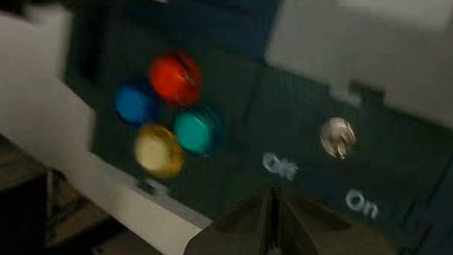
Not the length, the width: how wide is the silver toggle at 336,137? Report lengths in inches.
0.7 in.

